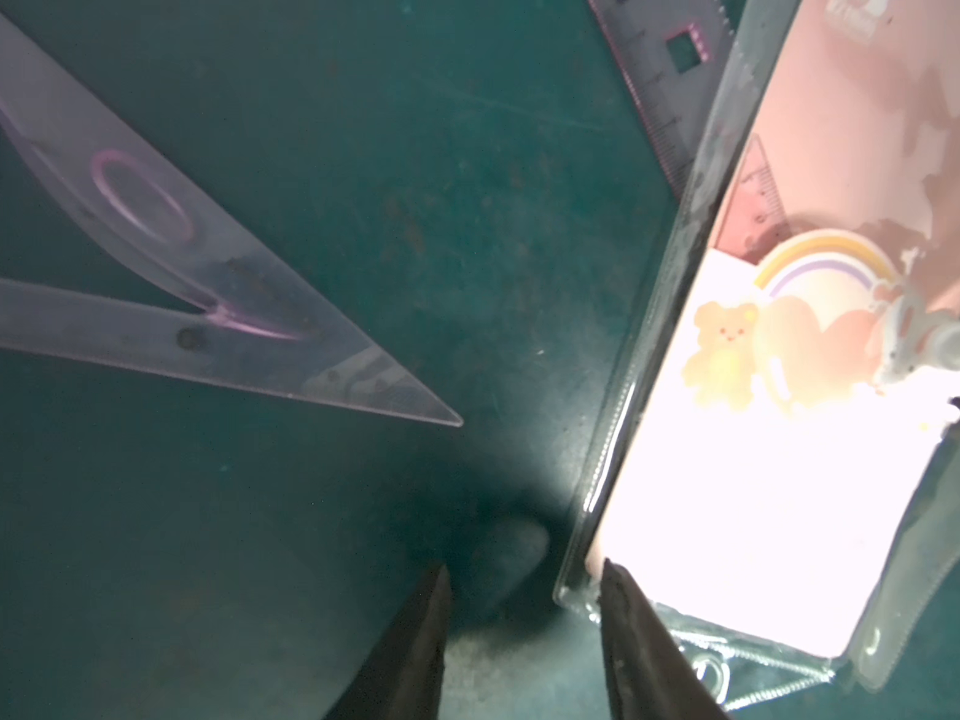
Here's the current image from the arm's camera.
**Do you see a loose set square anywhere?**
yes

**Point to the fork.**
not in view

